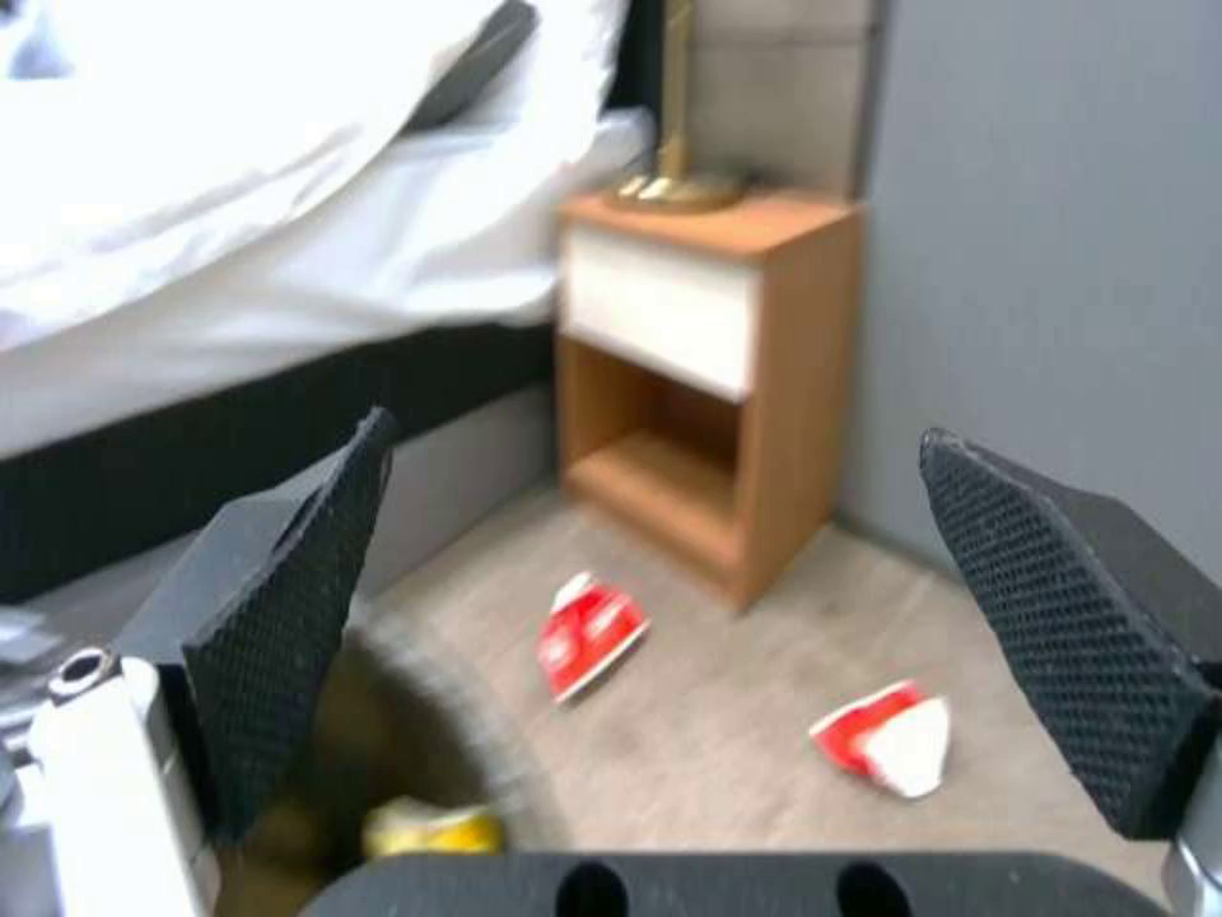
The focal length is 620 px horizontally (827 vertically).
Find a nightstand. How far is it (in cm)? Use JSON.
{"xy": [712, 369], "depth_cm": 89.3}
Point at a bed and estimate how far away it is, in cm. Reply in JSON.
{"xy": [255, 231], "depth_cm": 72.1}
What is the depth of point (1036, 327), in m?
0.877
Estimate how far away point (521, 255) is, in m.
1.022
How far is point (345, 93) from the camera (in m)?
0.789
